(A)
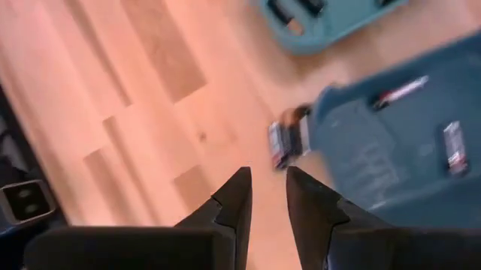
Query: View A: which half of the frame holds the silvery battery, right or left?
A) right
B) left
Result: A
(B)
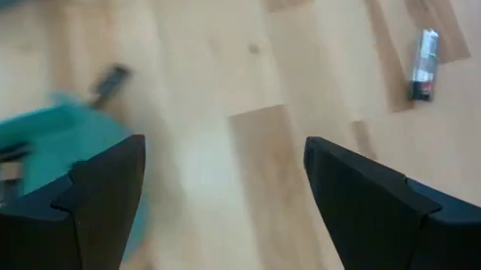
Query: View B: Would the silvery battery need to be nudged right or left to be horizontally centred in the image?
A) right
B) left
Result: B
